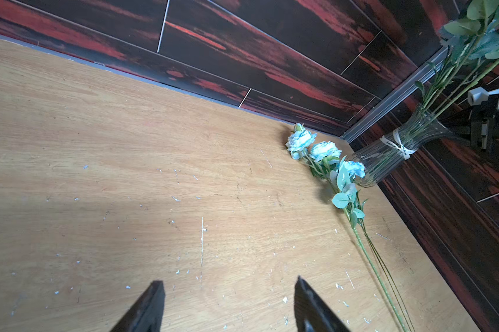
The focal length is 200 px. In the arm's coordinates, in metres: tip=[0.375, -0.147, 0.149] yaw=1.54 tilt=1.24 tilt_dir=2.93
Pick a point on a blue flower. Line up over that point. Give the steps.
Blue flower: at (324, 150)
Spot straight below the gripper: (157, 326)
Gap right in the picture: about 0.295 m
Gap up in the picture: about 0.319 m
Picture right, in the arm's axes = (cos(yaw), sin(yaw)) = (cos(1.54), sin(1.54)) = (0.031, 1.000)
Picture up, in the arm's axes = (-sin(yaw), cos(yaw)) = (-1.000, 0.031)
Move = gap right * picture right + gap up * picture up = 0.295 * (0.031, 1.000) + 0.319 * (-1.000, 0.031) = (-0.310, 0.305) m
Goal = tip + move = (0.375, -0.147) + (-0.310, 0.305) = (0.065, 0.158) m
Distance to move = sqrt((-0.310)^2 + 0.305^2) = 0.435 m
Lined up before the move (within 0.02 m)? 0.435 >= 0.02, so no
